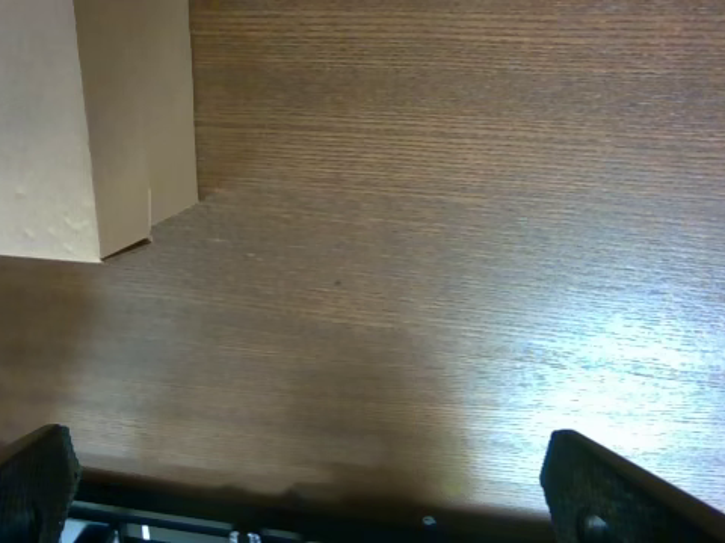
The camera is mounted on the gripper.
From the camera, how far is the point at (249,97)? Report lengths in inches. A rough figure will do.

about 10 inches

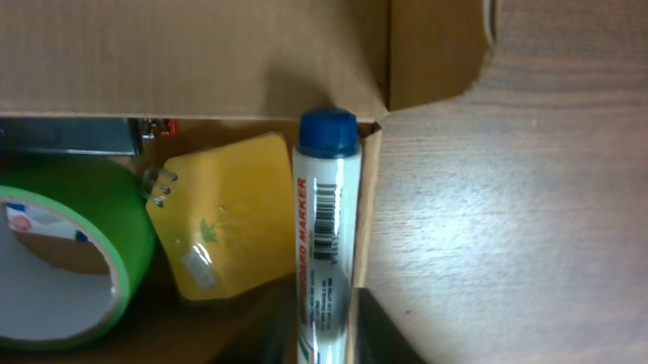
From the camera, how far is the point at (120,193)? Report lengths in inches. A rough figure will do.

about 6 inches

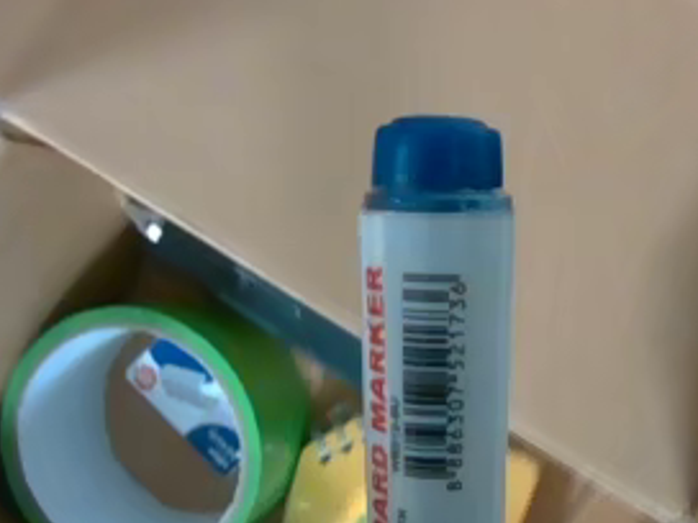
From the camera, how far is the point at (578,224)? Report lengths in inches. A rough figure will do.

about 8 inches

